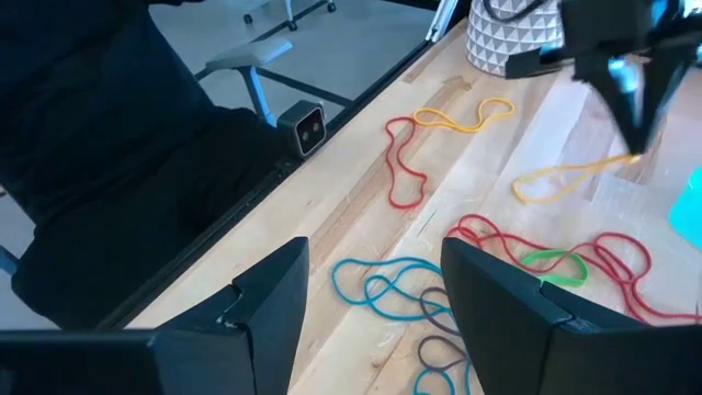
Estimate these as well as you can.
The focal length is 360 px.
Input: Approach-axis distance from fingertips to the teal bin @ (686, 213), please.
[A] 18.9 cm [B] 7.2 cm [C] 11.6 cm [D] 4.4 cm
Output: [A] 18.9 cm
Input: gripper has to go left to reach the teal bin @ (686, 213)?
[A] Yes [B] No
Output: [B] No
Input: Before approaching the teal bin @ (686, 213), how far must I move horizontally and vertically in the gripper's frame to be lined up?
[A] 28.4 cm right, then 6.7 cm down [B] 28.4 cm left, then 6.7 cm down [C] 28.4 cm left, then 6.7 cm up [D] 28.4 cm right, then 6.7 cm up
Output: [A] 28.4 cm right, then 6.7 cm down
